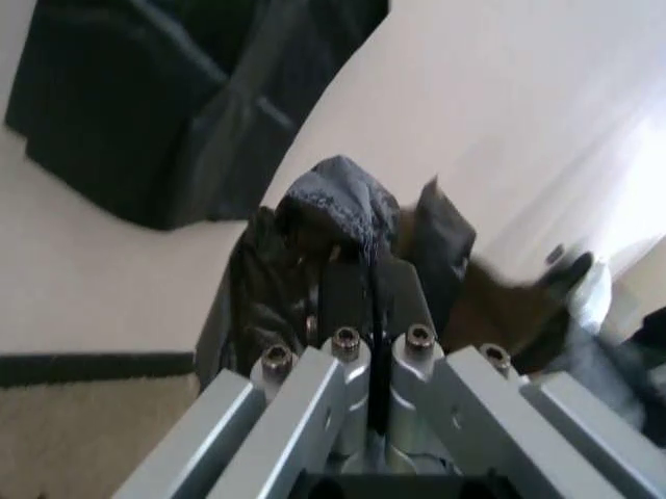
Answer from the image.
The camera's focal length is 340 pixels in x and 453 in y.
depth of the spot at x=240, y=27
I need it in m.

0.313 m

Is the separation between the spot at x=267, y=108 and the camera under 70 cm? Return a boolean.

True

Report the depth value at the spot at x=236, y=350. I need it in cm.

12.4 cm

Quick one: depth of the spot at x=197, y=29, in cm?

29.1 cm

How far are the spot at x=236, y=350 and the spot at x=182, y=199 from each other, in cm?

27.6 cm

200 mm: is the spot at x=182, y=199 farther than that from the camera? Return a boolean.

True

